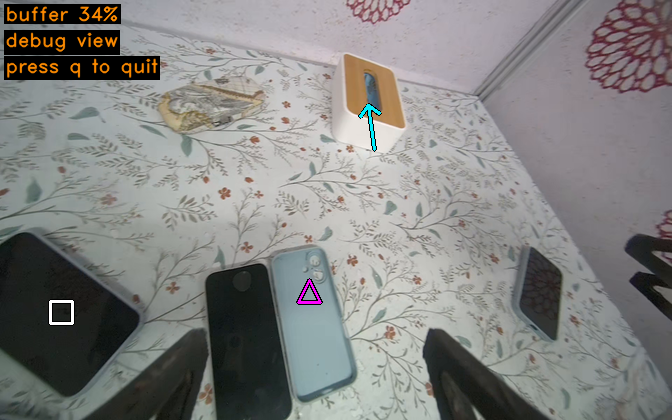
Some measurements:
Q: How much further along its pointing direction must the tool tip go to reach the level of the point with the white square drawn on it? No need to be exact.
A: 4 inches.
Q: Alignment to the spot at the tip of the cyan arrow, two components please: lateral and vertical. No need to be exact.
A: Right by 4 inches / up by 2 inches.
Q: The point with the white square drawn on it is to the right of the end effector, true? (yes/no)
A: No.
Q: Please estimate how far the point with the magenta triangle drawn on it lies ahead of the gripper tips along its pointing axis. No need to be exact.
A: 6 inches.
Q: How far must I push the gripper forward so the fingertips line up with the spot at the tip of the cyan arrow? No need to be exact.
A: 15 inches.
